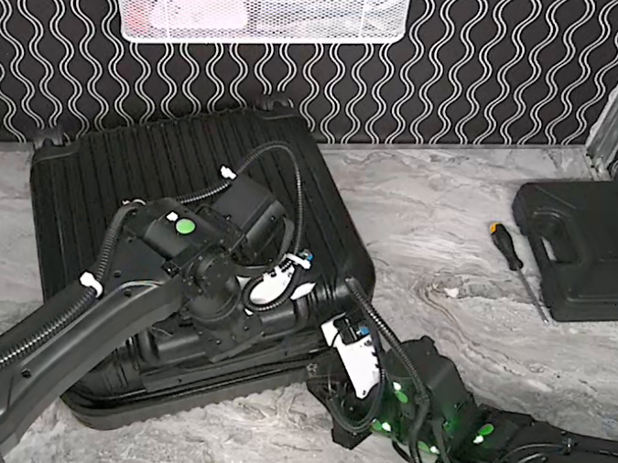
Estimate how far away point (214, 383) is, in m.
0.833
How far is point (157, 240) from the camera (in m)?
0.550
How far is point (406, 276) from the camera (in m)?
1.056
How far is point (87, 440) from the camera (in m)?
0.895
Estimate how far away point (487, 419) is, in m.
0.675
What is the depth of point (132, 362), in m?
0.771
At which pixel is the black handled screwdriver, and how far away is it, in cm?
(504, 239), 107.7 cm
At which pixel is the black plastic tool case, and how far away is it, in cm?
(598, 249), 102.0 cm
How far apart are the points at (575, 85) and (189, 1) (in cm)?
70.0
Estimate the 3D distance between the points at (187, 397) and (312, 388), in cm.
15.5
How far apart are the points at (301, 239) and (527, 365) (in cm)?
46.5
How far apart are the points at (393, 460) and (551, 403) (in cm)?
24.0
